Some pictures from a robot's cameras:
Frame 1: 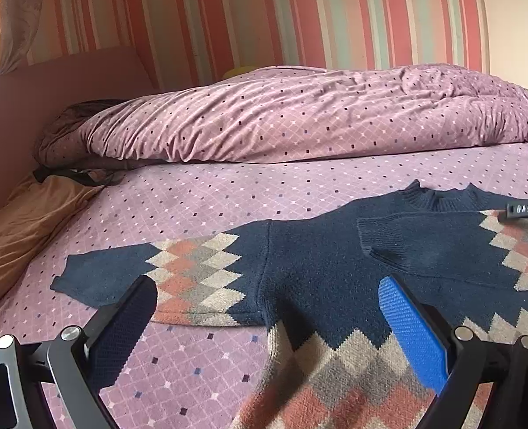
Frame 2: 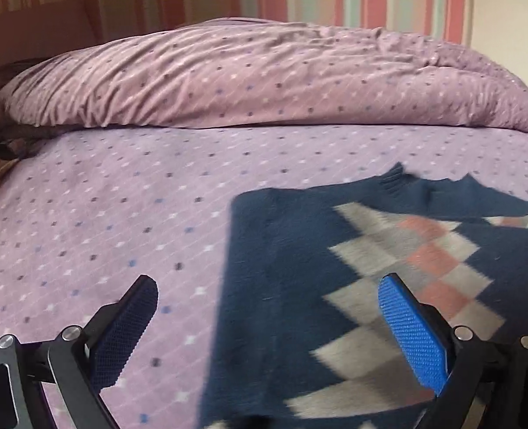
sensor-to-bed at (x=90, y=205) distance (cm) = 32.0
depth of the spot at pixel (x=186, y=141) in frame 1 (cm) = 65.3
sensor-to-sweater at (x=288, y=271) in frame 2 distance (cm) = 19.6
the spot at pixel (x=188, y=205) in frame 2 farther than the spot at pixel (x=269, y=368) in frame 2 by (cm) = 16.4
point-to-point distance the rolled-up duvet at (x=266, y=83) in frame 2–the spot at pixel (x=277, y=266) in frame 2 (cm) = 34.9
